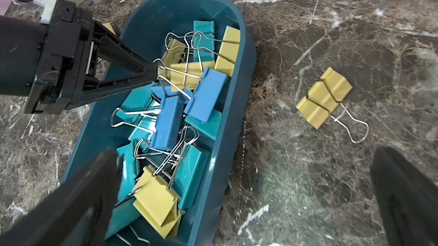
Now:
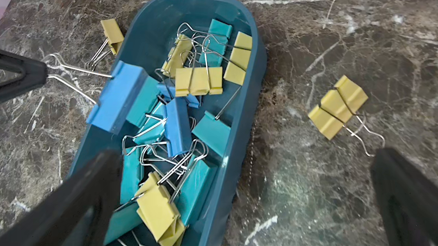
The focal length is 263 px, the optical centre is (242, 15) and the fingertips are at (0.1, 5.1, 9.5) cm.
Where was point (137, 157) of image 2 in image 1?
[131, 152]
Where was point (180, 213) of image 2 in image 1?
[179, 195]
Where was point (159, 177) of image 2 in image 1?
[154, 169]
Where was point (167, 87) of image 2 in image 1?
[163, 87]
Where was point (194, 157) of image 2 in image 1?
[186, 143]
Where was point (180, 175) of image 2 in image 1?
[174, 165]
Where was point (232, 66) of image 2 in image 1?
[222, 59]
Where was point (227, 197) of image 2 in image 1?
[219, 188]
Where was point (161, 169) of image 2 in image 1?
[156, 161]
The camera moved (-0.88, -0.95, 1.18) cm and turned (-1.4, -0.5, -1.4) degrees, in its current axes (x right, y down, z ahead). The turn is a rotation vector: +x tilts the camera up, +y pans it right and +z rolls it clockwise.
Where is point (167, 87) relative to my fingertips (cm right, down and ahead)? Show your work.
Match in image 1: (163, 87)
Lens distortion: small
Corrected for the turn = (163, 87) rotated by (1.4, 0.5, 1.4) degrees = (164, 78)
Disparity in y = 78 - 87 = -9 px, too small to triangulate
Estimated depth ≈ 30.1 cm
Right of the camera ≈ -8.6 cm
Down from the camera ≈ 7.6 cm
Offset = (right, down, depth) - fingertips = (-8.6, 7.6, 30.1) - (0.1, 5.1, 9.5) = (-8.7, 2.5, 20.6) cm
Between the fingers? no
